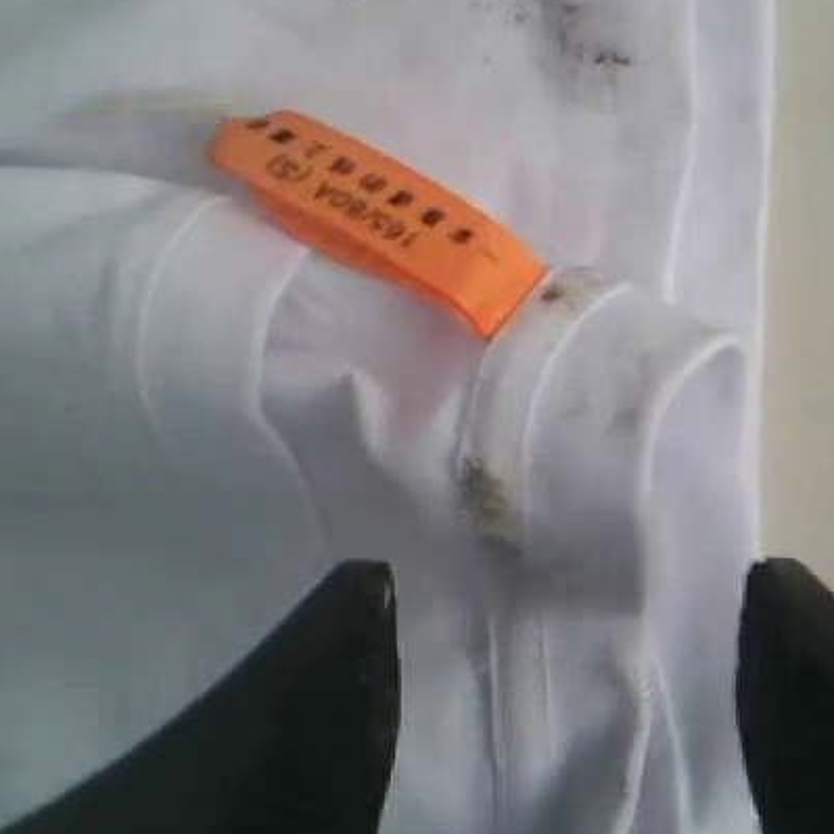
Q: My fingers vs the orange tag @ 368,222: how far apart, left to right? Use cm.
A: 2.6 centimetres to the left
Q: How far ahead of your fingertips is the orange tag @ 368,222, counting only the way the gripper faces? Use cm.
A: 3.9 centimetres
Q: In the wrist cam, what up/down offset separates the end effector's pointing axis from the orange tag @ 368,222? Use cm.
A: 3.9 centimetres up
